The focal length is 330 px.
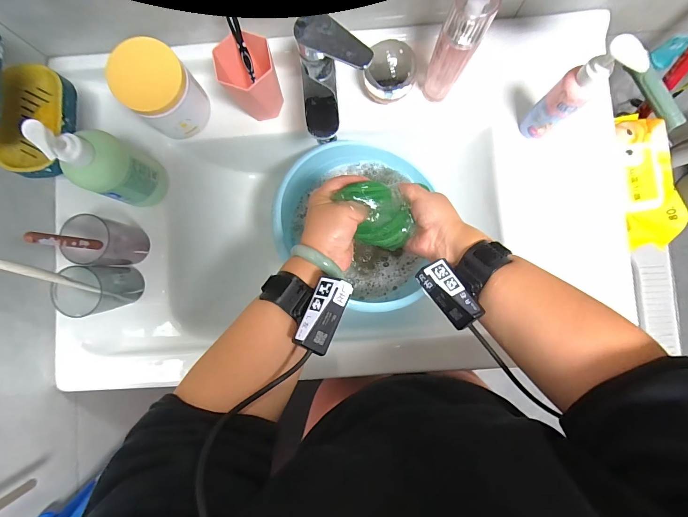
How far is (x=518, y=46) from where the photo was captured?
1.540 ft

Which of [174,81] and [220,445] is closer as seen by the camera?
[220,445]

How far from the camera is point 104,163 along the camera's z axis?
0.368m

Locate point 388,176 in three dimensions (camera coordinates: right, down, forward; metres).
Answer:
(0.075, -0.135, 0.549)

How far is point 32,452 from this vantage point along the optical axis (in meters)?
0.437

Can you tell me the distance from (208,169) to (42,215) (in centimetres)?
23.1

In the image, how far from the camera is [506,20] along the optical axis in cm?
45.4

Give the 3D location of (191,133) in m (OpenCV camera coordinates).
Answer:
(-0.224, -0.184, 0.485)

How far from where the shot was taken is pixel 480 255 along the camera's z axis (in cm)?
33.6

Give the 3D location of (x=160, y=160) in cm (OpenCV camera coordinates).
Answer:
(-27.7, -14.7, 49.8)

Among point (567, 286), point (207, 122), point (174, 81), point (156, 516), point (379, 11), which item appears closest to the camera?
point (156, 516)

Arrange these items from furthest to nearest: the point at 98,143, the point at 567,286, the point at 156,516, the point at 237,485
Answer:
the point at 98,143, the point at 567,286, the point at 237,485, the point at 156,516

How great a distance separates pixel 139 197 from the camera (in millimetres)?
449

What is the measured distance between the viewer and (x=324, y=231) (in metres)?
0.354

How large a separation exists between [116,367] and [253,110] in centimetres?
40.6

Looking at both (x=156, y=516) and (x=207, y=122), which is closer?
(x=156, y=516)

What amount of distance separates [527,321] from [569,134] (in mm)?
325

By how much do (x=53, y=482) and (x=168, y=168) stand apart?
474 millimetres

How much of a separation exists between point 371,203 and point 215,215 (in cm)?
31.9

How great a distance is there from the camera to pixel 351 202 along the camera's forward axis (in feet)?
1.195

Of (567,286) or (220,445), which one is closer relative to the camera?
(220,445)

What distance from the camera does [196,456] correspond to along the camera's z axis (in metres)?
0.223

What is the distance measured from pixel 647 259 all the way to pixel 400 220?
4.323 feet
